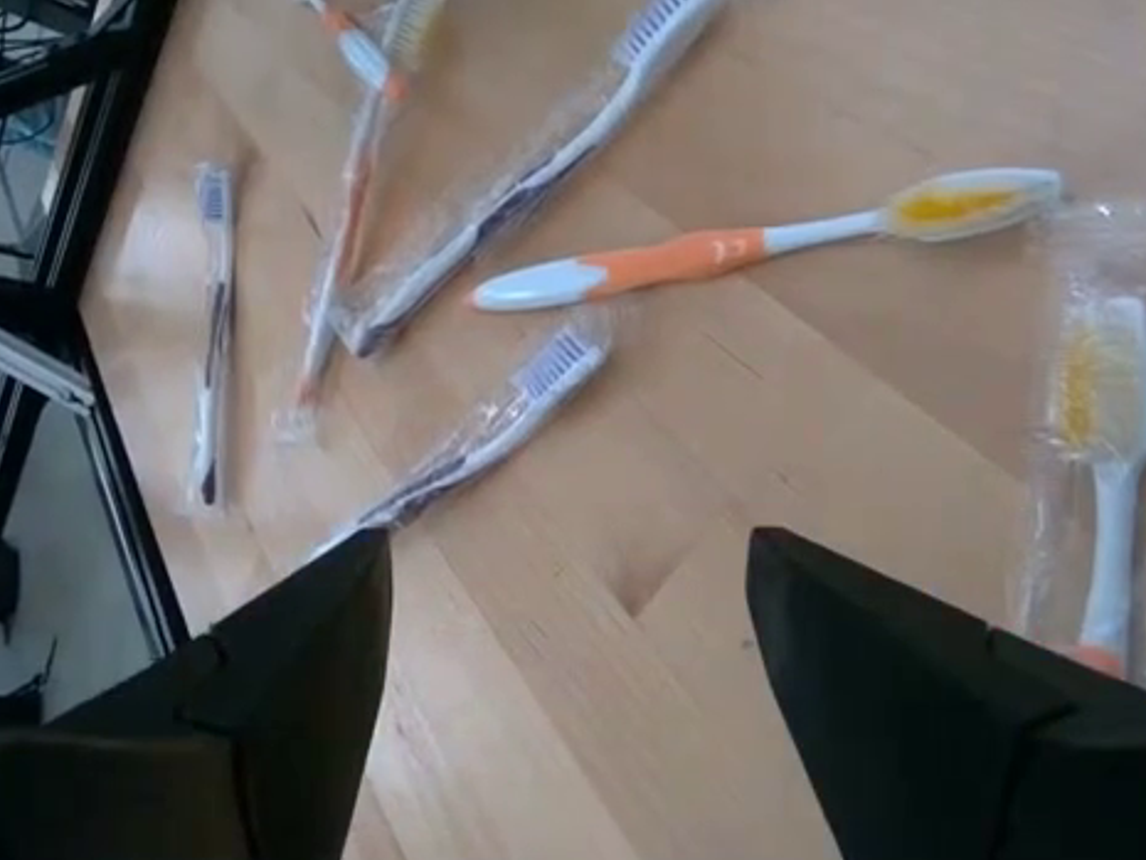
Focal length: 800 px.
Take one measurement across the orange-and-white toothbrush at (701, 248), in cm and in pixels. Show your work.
Real size ≈ 17.0 cm
Edges: (478, 286), (1062, 188)
Size in the image = √((1062 − 478)² + (286 − 188)²) = 592 px
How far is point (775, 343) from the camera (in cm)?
20.5
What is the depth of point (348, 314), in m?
0.33
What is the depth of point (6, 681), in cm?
355.3
